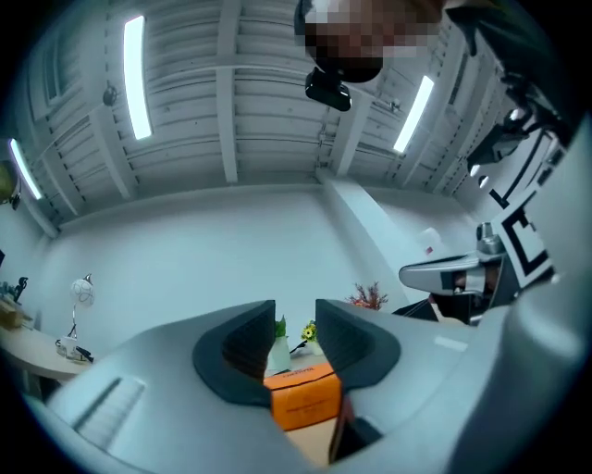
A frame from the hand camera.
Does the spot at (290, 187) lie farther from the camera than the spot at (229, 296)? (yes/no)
Yes.
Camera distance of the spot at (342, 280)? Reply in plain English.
The z-distance from the camera to the spot at (342, 280) is 1.24 metres.
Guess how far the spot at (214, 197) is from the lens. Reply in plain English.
The camera sees the spot at (214, 197) at a depth of 1.62 metres.
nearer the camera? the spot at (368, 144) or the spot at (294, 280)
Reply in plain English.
Out of the spot at (368, 144) and the spot at (294, 280), closest to the camera is the spot at (294, 280).
